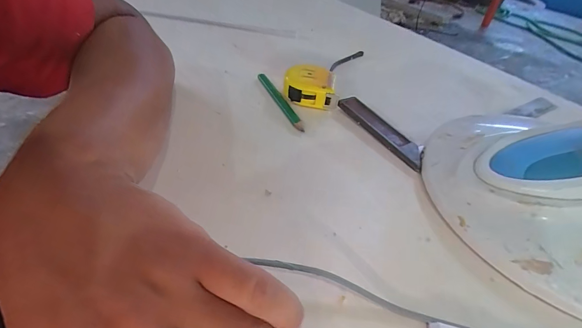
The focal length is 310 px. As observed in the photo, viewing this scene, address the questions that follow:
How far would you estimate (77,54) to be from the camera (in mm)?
250

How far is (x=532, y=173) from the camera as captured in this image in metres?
0.242

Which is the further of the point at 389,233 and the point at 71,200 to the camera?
the point at 389,233

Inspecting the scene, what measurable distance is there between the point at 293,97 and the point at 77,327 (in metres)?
0.311

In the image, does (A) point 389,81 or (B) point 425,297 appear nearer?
(B) point 425,297

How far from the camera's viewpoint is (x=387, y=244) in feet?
0.793

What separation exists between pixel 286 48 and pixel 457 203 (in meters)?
0.424

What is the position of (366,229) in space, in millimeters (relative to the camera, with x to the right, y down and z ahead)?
(63, 54, 253)

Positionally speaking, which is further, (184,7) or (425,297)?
(184,7)

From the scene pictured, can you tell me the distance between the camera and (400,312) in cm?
20.0

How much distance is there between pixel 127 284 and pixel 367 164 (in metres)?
0.245

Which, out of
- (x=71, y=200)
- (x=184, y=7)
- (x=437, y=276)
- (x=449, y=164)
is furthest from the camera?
(x=184, y=7)

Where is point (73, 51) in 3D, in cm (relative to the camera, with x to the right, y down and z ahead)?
(-18.0, -9.3, 25.4)

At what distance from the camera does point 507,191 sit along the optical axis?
0.243 meters

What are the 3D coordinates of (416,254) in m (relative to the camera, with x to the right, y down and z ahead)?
(0.097, 0.070, 0.238)

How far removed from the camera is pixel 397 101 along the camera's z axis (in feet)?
1.739

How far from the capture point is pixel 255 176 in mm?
284

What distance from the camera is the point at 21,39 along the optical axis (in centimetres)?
22.4

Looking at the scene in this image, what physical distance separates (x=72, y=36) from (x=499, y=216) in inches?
14.62

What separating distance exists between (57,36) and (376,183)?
0.964 ft

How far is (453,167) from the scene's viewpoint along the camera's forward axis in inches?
11.00

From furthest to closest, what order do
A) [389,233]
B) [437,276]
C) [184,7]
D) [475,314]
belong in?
1. [184,7]
2. [389,233]
3. [437,276]
4. [475,314]

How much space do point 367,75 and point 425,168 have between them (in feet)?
0.797
